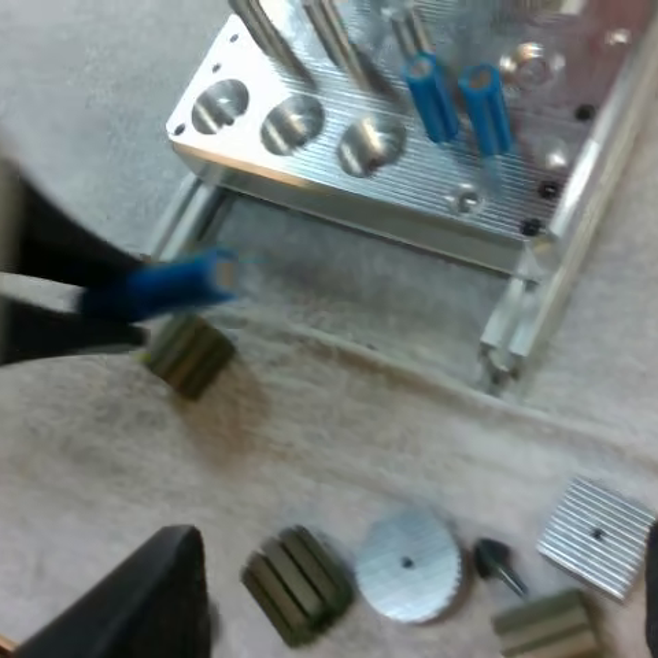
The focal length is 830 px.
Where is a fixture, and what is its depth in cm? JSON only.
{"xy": [384, 163], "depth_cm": 44.4}
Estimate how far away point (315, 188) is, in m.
0.458
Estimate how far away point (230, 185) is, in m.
0.510
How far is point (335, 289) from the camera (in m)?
0.488
